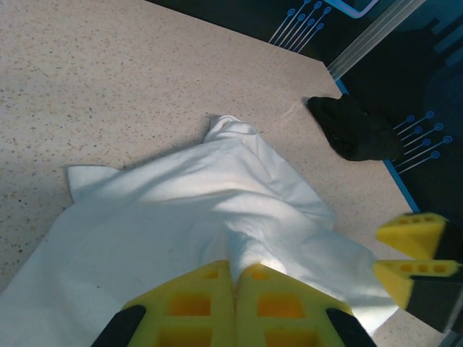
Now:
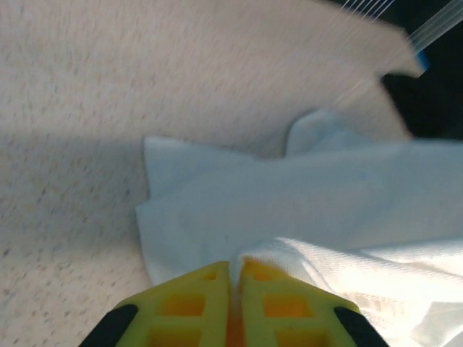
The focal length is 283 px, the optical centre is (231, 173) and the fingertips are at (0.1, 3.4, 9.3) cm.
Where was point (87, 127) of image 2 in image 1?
[22, 161]
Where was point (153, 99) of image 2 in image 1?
[90, 131]
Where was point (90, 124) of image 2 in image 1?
[25, 158]
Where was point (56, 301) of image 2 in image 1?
out of view
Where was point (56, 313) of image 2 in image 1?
out of view
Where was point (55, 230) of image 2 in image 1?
out of view
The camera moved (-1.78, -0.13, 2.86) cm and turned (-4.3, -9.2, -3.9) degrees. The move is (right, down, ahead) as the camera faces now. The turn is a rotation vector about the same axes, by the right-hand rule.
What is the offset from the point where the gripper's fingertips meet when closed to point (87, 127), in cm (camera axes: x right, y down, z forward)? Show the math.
In image 1: (22, 161)
Lens distortion: small
Without the rotation = (22, 161) rotated by (4.3, 9.2, 3.9) degrees = (86, 130)
Disparity in y = 130 - 127 = 3 px, too small to triangulate
Estimated depth: about 26.0 cm
Right of the camera = (x - centre x) * depth / focal length = (87 - 231) * 26.0 / 283 = -13.2 cm
Down from the camera = (y - centre y) * depth / focal length = (127 - 173) * 26.0 / 283 = -4.2 cm
Offset = (right, down, depth) - fingertips = (-13.2, -4.2, 26.0) - (0.1, 3.4, 9.3) = (-13.3, -7.6, 16.7) cm
Between the fingers? no
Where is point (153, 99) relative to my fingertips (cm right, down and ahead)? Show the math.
In image 1: (90, 131)
Lens distortion: small
Without the rotation = (90, 131) rotated by (4.3, 9.2, 3.9) degrees = (145, 105)
Disparity in x = 145 - 153 = -8 px, too small to triangulate
Estimated depth: about 30.4 cm
Right of the camera = (x - centre x) * depth / focal length = (153 - 231) * 30.4 / 283 = -8.4 cm
Down from the camera = (y - centre y) * depth / focal length = (99 - 173) * 30.4 / 283 = -7.9 cm
Offset = (right, down, depth) - fingertips = (-8.4, -7.9, 30.4) - (0.1, 3.4, 9.3) = (-8.5, -11.3, 21.1) cm
Between the fingers? no
